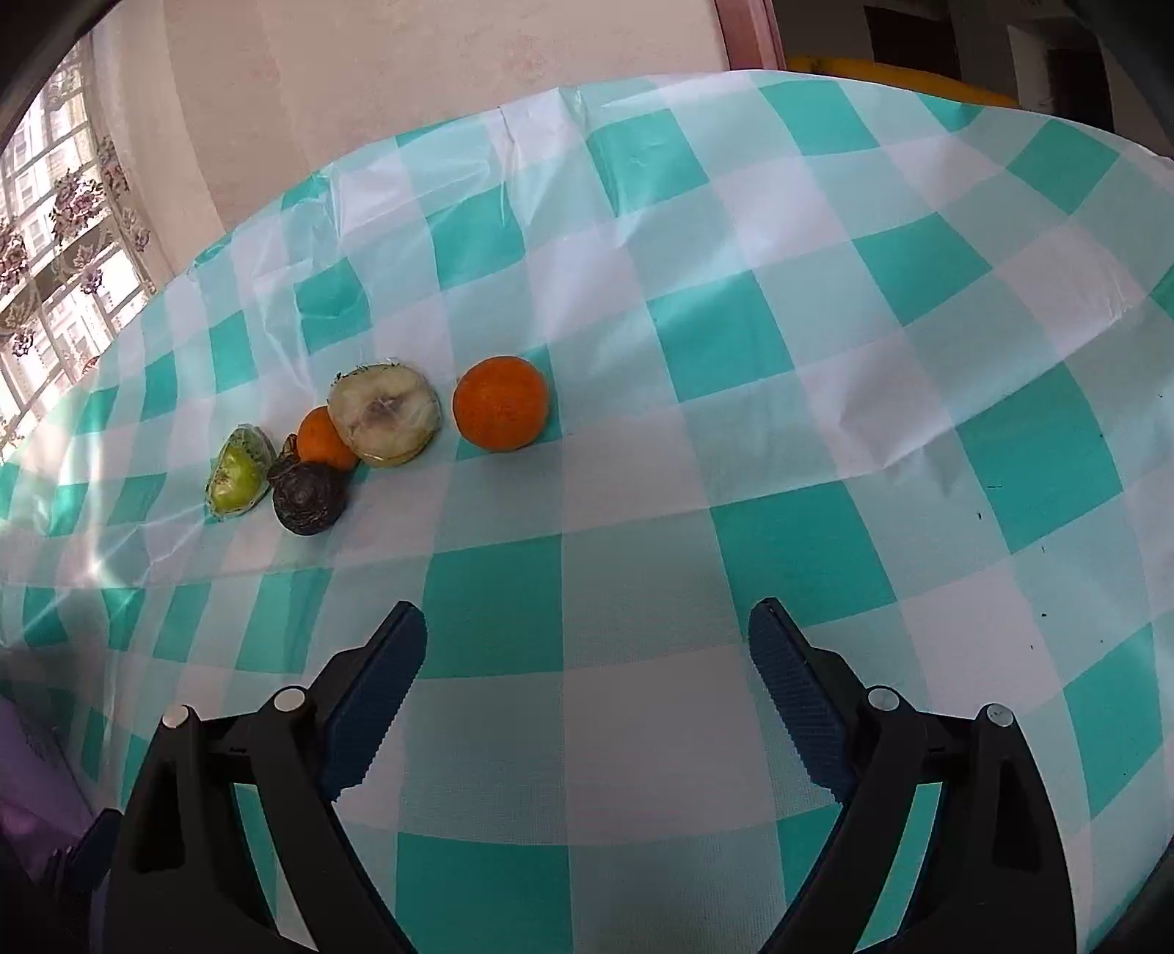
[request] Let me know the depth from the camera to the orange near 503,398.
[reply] 0.190 meters
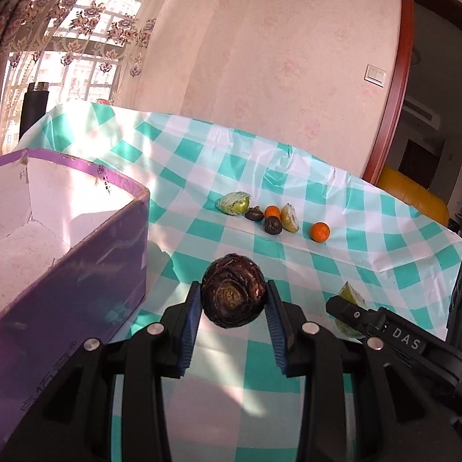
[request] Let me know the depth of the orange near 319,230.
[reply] 0.443 meters
